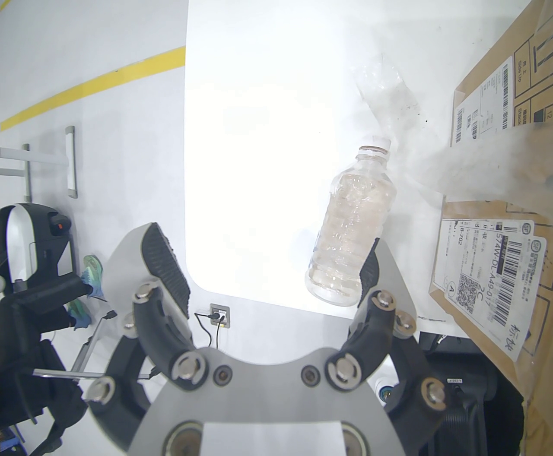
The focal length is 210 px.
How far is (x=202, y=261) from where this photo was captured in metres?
0.338

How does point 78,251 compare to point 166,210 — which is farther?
point 78,251

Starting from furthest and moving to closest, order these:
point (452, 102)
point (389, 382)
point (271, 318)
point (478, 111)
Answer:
point (271, 318), point (389, 382), point (452, 102), point (478, 111)

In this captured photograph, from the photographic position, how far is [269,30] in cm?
26.5

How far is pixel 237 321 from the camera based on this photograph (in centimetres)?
102.6

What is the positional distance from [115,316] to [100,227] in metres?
0.591

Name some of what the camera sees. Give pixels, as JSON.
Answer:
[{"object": "clear plastic bottle", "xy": [352, 229]}]

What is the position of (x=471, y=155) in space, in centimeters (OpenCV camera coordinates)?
(17.8, -6.5, 16.9)

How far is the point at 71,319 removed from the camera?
52.83 inches

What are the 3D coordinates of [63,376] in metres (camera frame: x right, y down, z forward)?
(-0.954, 0.683, 0.856)

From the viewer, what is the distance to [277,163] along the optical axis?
0.282 m

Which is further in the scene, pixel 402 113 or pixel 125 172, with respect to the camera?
pixel 125 172

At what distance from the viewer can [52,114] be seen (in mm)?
1356

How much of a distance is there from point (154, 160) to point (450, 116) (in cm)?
121.7

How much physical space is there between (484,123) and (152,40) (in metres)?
1.503

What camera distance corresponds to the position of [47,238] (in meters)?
1.235

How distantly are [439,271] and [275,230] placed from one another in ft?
0.657

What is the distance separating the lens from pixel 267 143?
283 millimetres
